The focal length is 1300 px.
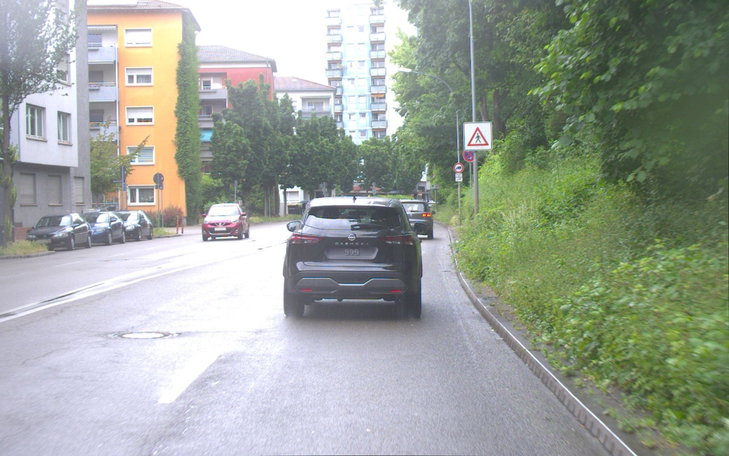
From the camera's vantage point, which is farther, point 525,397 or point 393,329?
point 393,329

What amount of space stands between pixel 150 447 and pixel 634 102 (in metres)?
5.33

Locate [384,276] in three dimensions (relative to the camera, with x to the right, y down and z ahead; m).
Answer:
(0.28, 0.65, 16.02)

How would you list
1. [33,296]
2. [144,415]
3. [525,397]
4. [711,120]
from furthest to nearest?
[33,296], [711,120], [525,397], [144,415]

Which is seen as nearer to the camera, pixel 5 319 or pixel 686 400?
pixel 686 400

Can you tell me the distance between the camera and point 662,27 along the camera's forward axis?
10891mm

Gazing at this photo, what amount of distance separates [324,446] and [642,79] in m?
4.71

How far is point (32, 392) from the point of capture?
10505 millimetres

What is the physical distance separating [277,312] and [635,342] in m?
9.45

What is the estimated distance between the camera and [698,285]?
855cm

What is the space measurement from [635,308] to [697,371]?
7.30ft

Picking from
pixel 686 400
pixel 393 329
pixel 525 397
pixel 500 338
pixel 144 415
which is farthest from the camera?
pixel 393 329

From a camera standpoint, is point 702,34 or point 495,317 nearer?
point 702,34

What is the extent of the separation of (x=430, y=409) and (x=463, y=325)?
688 cm

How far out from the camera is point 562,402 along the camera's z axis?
396 inches

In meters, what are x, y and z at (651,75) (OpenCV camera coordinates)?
(2.46, -1.25, 11.08)

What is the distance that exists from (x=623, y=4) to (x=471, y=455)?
4.78 meters

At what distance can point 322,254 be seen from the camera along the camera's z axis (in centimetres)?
1607

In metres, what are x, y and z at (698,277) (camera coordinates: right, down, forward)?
(2.29, 0.37, 8.87)

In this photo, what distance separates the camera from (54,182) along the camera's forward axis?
199 feet

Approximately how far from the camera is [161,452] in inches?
311

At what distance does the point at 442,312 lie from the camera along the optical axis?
18.3 m

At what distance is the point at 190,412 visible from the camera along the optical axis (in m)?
9.46
